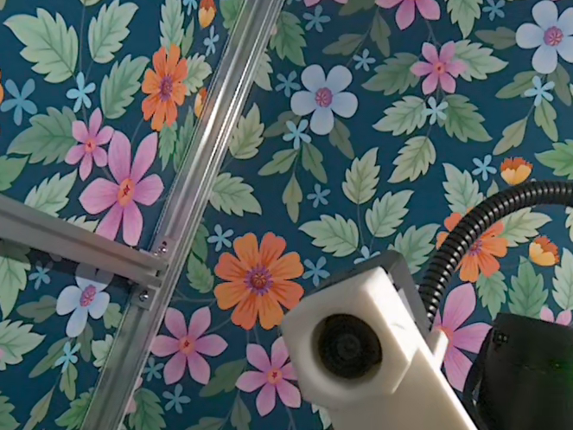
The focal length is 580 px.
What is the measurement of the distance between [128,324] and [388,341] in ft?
2.150

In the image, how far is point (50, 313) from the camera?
0.650 meters

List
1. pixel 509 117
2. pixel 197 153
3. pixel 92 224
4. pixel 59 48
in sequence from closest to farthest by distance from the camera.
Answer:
1. pixel 59 48
2. pixel 92 224
3. pixel 509 117
4. pixel 197 153

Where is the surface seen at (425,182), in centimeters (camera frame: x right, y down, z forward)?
(18.0, -3.7, 74.8)

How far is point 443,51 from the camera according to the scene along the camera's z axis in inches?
30.83

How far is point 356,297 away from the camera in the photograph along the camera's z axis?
169 mm

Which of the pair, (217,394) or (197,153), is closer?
(217,394)

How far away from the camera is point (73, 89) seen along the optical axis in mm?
593

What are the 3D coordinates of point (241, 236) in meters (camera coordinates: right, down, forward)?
(-0.055, 0.032, 0.793)

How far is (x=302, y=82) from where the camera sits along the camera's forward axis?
2.696ft

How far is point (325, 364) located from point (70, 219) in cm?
51.1

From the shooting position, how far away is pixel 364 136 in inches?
30.81

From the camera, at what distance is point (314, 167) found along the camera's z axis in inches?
31.10

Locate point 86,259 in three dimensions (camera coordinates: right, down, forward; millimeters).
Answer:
(-194, 48, 630)

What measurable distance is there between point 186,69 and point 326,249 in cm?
25.3

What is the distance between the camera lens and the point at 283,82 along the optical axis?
0.828 m

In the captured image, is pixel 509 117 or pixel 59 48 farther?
pixel 509 117

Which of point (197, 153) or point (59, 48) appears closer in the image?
point (59, 48)

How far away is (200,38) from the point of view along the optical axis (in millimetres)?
762

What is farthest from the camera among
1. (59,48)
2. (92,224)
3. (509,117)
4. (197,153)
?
(197,153)

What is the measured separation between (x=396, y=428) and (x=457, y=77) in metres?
0.669

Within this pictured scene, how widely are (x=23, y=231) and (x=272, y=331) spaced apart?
0.313 meters

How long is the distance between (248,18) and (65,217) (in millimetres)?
356
